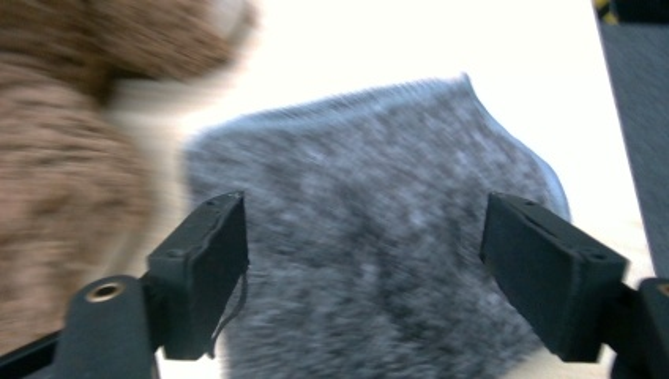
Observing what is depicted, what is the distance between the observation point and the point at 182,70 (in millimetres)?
200

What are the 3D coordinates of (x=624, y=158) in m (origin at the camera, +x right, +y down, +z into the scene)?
(0.142, -0.015, 0.166)

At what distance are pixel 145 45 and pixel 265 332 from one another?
0.159 m

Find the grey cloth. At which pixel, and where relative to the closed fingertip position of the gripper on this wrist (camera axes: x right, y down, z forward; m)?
(371, 220), offset (0.009, 0.008, 0.049)

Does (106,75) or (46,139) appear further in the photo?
(106,75)

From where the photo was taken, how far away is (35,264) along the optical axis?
0.393ft

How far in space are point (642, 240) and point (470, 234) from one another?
7.4 centimetres

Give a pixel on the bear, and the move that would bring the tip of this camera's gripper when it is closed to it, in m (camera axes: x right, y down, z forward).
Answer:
[71, 119], offset (-0.111, -0.034, 0.021)

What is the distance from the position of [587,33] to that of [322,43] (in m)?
0.159

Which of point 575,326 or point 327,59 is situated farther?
point 327,59

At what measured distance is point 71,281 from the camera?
0.423 ft

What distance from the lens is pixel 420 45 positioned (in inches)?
8.24

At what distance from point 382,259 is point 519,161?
86mm

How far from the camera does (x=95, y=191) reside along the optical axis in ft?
0.433

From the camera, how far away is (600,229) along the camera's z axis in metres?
0.152

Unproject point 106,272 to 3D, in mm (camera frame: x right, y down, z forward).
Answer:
(-101, 37, 151)

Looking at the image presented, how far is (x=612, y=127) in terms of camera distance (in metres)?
0.175

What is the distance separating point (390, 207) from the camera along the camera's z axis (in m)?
0.163

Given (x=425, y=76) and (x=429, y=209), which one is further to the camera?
(x=425, y=76)
